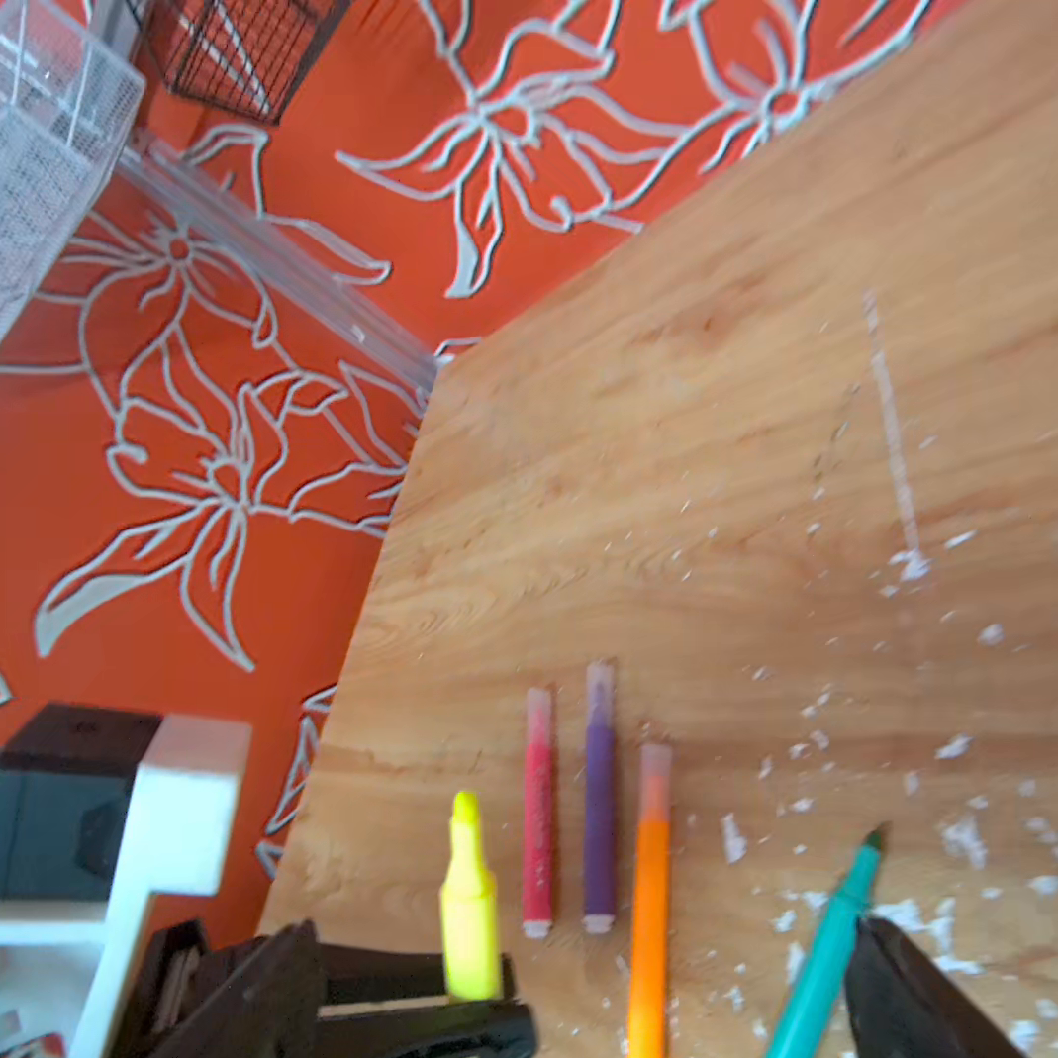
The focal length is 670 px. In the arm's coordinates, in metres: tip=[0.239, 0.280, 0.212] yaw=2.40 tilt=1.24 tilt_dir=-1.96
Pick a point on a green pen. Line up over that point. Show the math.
Green pen: pixel (821, 979)
Spot straight below the gripper: (1041, 1038)
Error right in the image ≈ -0.064 m
Error up in the image ≈ 0.018 m
Image right, in the arm's axes = (cos(yaw), sin(yaw)) = (cos(2.40), sin(2.40)) = (-0.737, 0.675)
Image up, in the arm's axes = (-sin(yaw), cos(yaw)) = (-0.675, -0.737)
Move = error right × image right + error up × image up = -0.064 × (-0.737, 0.675) + 0.018 × (-0.675, -0.737) = (0.035, -0.056) m
Target = tip + move = (0.239, 0.280) + (0.035, -0.056) = (0.274, 0.224) m
Length of the move = √(0.035² + (-0.056)²) = 0.066 m
Lined up already (within 0.02 m)? 0.066 ≥ 0.02, so no
